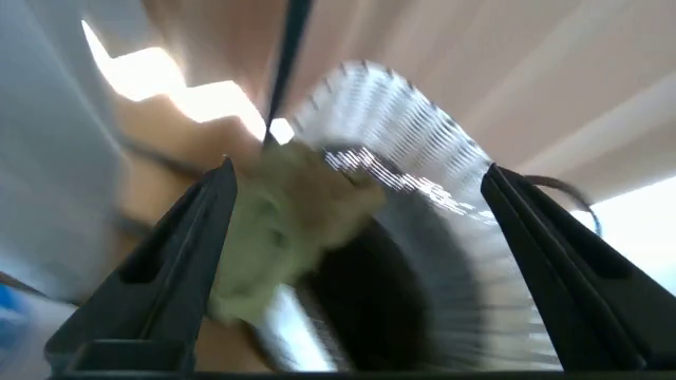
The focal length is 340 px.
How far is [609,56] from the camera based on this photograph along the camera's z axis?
1.764 feet

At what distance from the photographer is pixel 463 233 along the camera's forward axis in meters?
0.533

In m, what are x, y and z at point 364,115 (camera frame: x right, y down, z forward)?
(0.038, -0.108, 0.495)

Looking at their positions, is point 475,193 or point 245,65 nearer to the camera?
point 475,193

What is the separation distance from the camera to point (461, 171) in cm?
47.7

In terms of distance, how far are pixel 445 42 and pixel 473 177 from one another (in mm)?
247

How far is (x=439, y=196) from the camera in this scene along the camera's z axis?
1.726ft

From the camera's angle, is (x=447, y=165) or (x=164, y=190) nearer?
(x=447, y=165)

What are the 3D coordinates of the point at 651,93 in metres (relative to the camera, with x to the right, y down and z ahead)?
(0.508, -0.159, 0.556)

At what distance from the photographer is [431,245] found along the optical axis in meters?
0.585

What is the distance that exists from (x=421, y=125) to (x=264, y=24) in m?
0.358

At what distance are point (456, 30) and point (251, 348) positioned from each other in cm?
66.3

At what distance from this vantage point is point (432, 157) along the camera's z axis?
492mm

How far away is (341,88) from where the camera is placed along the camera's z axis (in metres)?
0.455

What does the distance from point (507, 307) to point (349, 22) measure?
504mm

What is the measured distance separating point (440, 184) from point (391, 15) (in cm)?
27.6

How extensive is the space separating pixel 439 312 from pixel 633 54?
1.684 ft

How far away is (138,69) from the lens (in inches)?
29.81

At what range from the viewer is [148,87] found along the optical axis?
76.6 centimetres

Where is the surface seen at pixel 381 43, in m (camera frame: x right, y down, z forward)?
(0.073, -0.248, 0.578)
